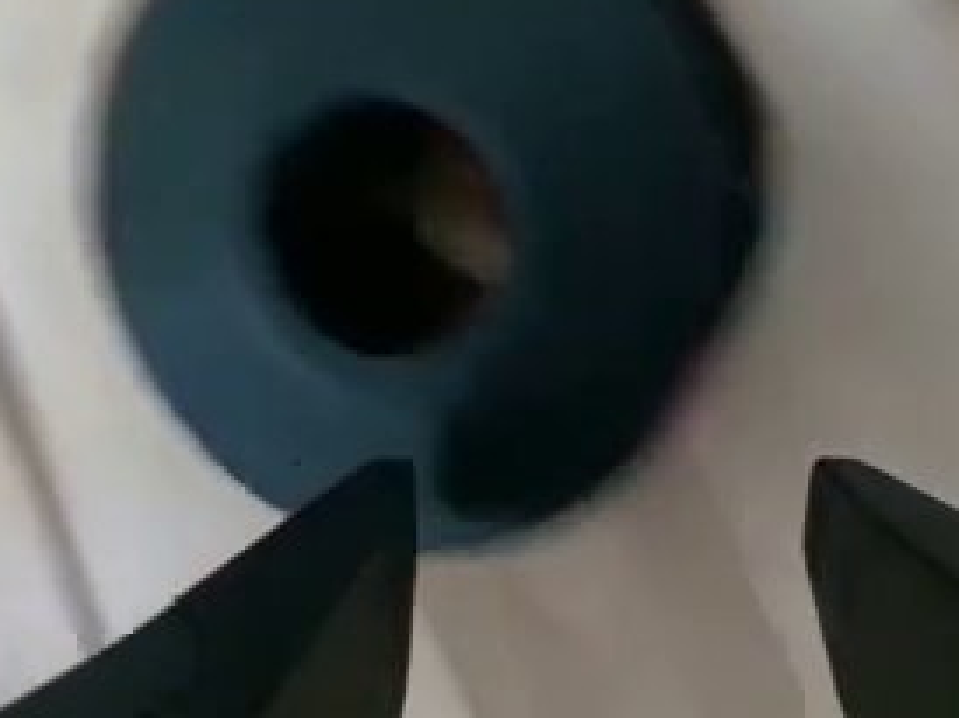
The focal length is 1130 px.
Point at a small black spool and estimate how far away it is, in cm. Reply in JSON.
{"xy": [428, 176], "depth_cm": 13.7}
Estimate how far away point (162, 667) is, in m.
0.063
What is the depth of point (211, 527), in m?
0.167
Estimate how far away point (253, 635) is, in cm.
6.7
